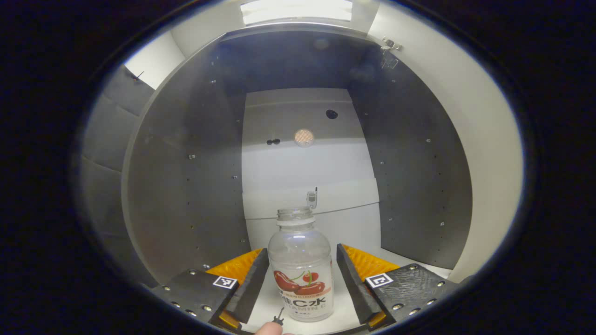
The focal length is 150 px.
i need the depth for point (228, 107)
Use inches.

about 11.6 in

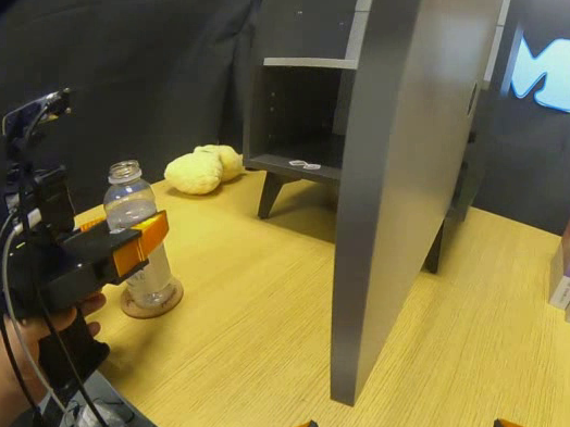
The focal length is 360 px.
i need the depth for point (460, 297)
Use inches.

about 17.0 in

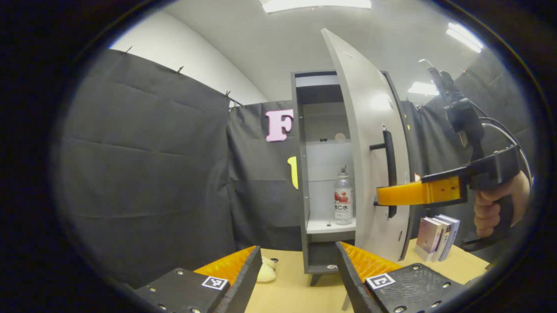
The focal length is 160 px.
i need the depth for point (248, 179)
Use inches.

about 38.6 in

